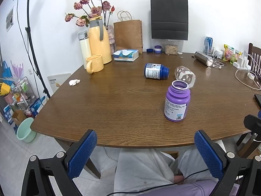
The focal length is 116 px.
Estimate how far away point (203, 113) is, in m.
0.318
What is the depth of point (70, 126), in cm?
28.3
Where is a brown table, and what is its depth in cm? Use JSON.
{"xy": [112, 105], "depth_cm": 35.8}
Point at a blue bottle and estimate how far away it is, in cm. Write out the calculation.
Location: (156, 71)
Opposite edges: (143, 70), (169, 73)
Size in pixels = sqrt((169 - 143)^2 + (73 - 70)^2) = 26 px
Real size ≈ 10.2 cm
Depth = focal length * real size / size in pixels = 116 * 10.2 / 26 = 45.5 cm
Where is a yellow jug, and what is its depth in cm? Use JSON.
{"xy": [99, 42], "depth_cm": 57.5}
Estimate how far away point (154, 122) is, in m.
0.301
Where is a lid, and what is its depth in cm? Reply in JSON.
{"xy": [158, 49], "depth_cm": 82.4}
